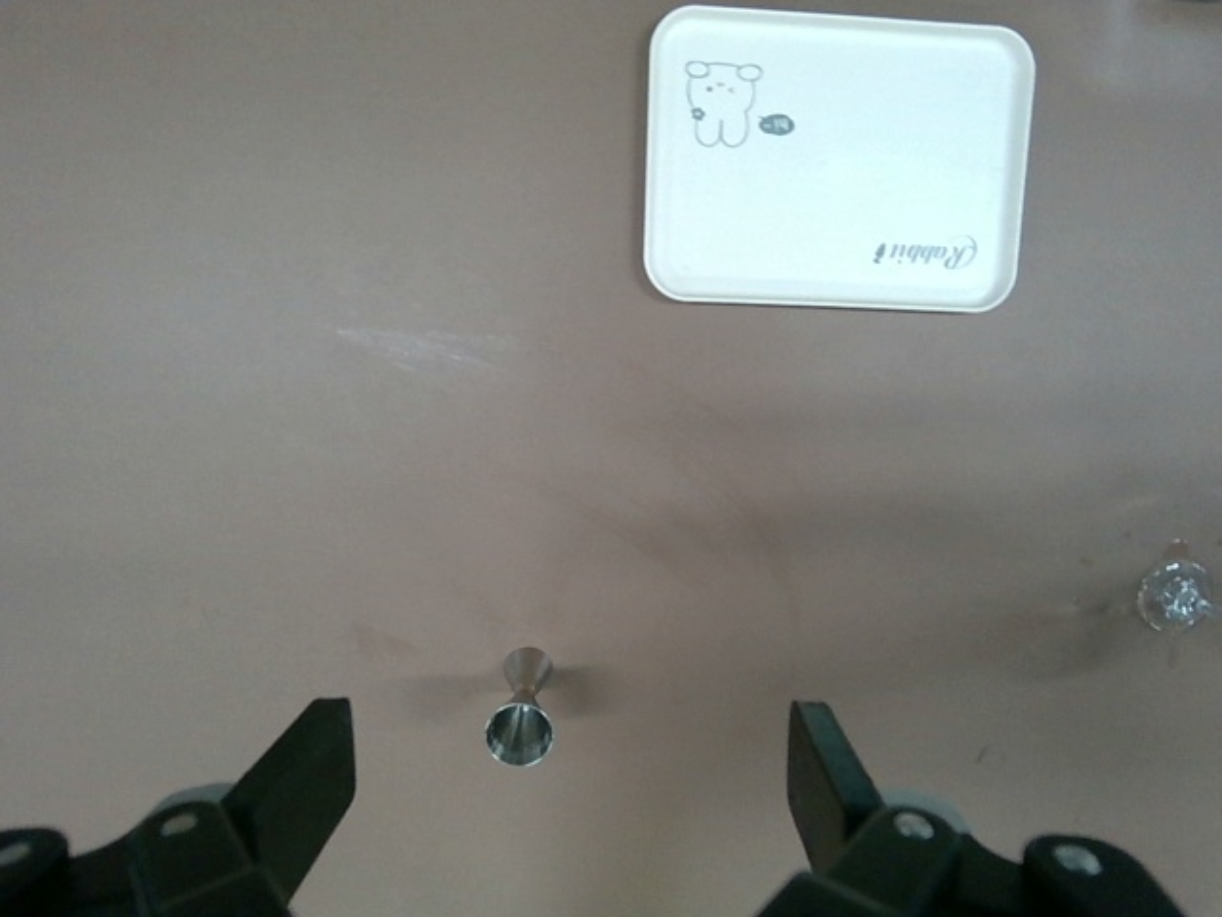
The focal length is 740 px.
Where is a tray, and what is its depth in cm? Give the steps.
Location: (841, 159)
Edge pixels: (646, 152), (1026, 167)
Size in pixels = √((1026 - 646)² + (167 - 152)²) = 380 px
Real size ≈ 31.1 cm
Depth = focal length · real size / size in pixels = 740 · 31.1 / 380 = 60.6 cm
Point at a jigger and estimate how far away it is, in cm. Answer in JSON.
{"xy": [518, 719], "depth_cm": 53.1}
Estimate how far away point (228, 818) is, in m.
0.11
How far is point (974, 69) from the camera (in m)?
0.58
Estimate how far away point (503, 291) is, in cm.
58.5
